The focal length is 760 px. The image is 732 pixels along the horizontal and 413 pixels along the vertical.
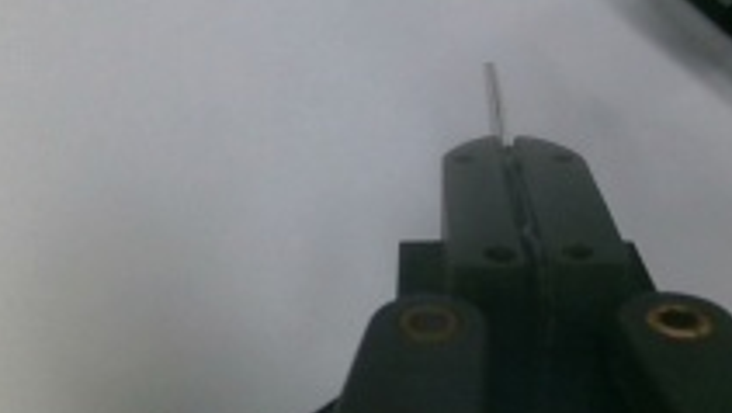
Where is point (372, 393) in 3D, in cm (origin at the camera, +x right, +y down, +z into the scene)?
(0.1, 1.5, 6.3)

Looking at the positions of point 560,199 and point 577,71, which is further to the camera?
point 577,71

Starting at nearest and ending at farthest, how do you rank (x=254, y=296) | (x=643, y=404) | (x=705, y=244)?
(x=643, y=404) < (x=705, y=244) < (x=254, y=296)

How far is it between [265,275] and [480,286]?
78 mm

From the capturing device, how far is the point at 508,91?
0.481 ft

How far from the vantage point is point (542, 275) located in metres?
0.08

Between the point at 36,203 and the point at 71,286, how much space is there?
0.85 inches

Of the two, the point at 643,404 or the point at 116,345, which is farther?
the point at 116,345

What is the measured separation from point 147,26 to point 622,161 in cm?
11.0

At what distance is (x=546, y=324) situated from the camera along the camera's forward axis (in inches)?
3.07

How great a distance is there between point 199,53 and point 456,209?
0.10 meters

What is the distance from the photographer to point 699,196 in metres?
0.13

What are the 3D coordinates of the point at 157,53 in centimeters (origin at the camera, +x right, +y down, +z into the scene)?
(-4.6, -3.4, 17.2)

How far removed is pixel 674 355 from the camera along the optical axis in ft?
0.21

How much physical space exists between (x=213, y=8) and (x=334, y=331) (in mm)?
79

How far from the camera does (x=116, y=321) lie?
0.512ft

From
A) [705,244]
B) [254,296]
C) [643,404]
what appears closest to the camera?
[643,404]

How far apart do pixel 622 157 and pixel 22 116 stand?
0.13 meters

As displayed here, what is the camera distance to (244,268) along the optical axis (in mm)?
151

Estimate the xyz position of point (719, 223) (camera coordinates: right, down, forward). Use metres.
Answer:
(0.063, 0.003, 0.129)

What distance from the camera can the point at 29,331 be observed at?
0.16 meters

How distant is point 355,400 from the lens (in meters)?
0.06

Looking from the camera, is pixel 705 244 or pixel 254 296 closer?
pixel 705 244
